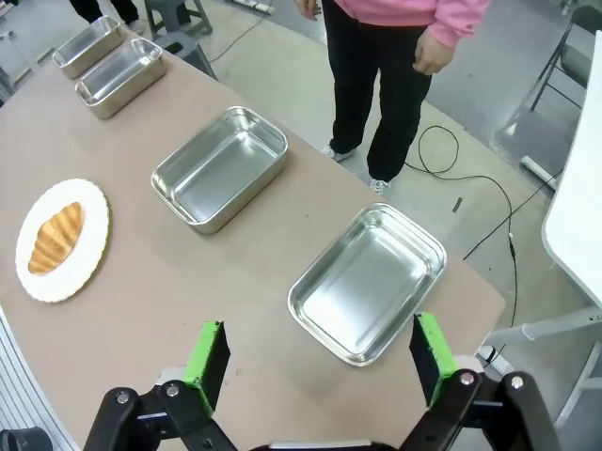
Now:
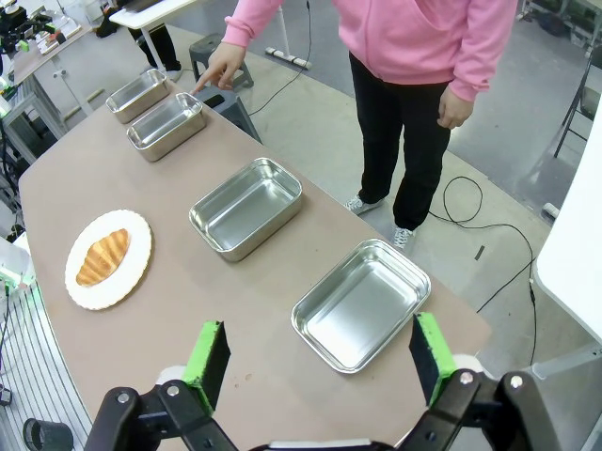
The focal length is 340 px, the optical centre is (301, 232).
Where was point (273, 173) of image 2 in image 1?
[249, 124]
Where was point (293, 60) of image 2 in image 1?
[255, 6]
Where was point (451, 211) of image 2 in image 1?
[427, 162]
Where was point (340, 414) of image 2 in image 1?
[349, 408]
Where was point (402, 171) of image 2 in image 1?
[376, 119]
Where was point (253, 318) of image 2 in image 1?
[238, 301]
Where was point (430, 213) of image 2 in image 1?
[405, 164]
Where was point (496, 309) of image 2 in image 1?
[475, 263]
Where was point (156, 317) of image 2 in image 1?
[123, 306]
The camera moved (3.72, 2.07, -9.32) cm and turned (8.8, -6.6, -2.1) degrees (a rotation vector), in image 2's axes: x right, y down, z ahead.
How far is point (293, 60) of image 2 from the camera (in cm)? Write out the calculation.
Match in image 1: (255, 6)
Lens distortion: too large to triangulate
Estimated depth ≈ 238.9 cm
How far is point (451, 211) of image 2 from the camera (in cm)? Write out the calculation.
Match in image 1: (427, 162)
Lens distortion: too large to triangulate
Estimated depth ≈ 157.2 cm
